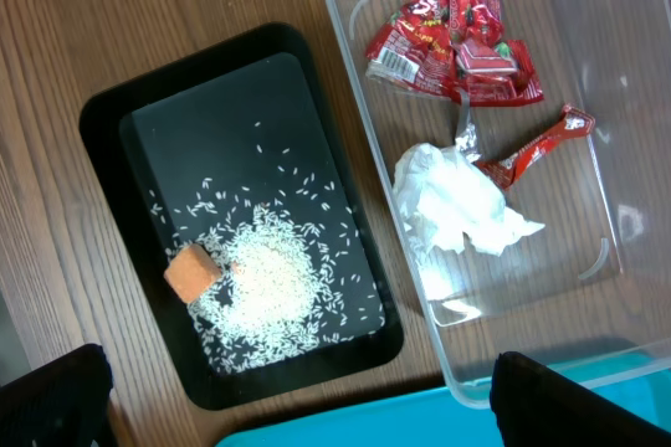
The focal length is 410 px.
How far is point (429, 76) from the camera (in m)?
0.305
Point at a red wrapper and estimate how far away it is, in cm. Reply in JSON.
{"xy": [575, 124], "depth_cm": 29.7}
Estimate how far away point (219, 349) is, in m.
0.363
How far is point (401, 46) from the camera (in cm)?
30.1
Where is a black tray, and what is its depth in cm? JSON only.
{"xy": [153, 159], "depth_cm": 34.3}
